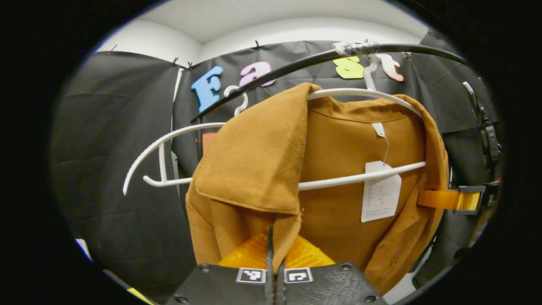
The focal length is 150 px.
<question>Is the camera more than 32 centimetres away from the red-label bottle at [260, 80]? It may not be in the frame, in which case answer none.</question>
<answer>none</answer>
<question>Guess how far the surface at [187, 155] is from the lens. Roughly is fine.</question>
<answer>78 centimetres</answer>
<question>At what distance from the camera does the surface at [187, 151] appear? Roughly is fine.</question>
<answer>78 centimetres</answer>
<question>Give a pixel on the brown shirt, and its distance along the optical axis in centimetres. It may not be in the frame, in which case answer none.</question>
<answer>[344, 149], 14 centimetres</answer>
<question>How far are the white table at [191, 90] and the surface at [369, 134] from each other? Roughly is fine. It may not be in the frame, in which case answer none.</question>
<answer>none</answer>
